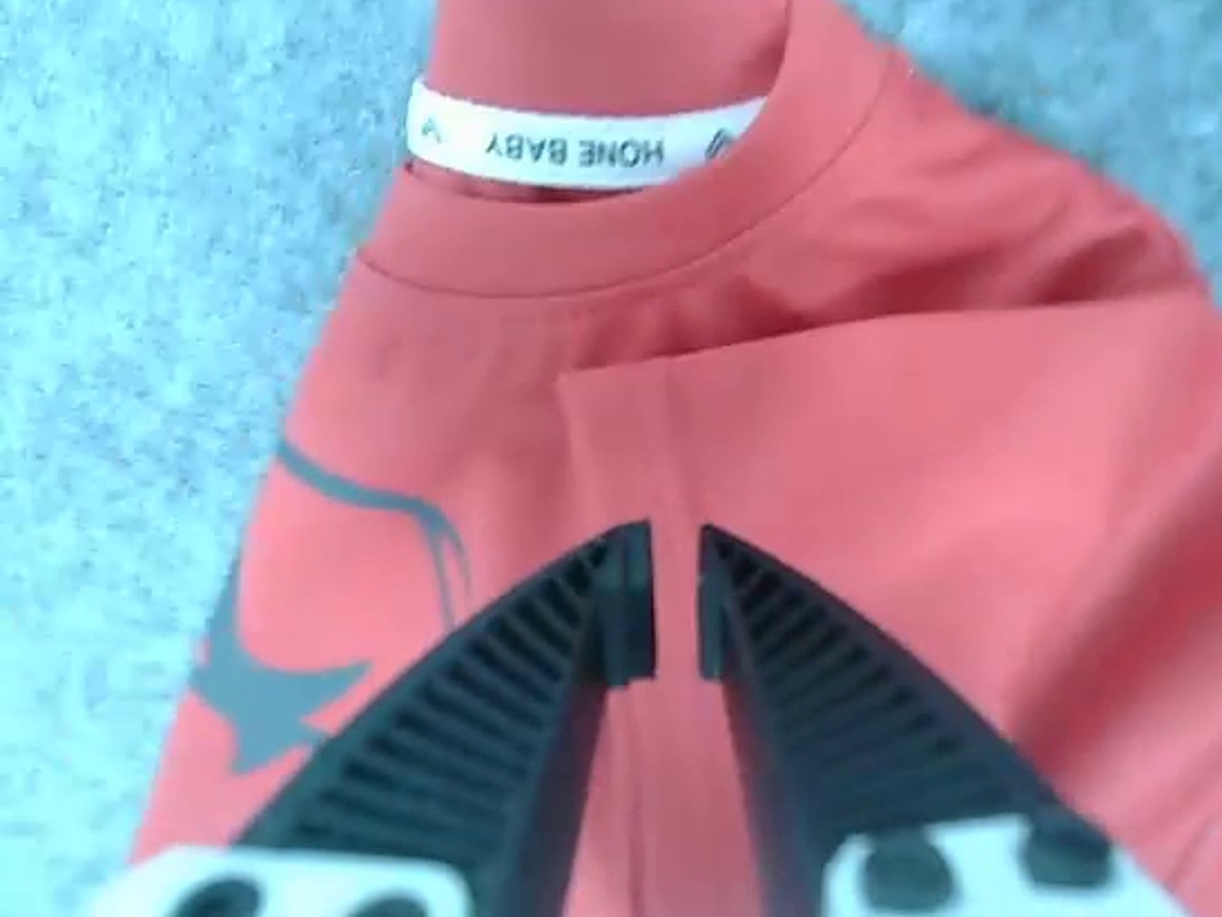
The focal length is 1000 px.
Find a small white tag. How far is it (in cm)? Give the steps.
Pixel: (469, 137)
Opposite edges: (406, 130), (727, 146)
Apparent span = sqrt((727 - 406)^2 + (146 - 130)^2) = 321 px
Actual span ≈ 5.1 cm
Distance = focal length * actual span / apparent span = 1000 * 5.1 / 321 = 15.9 cm
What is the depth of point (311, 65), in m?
0.187
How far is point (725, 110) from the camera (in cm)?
14.8
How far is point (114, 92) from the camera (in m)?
0.195
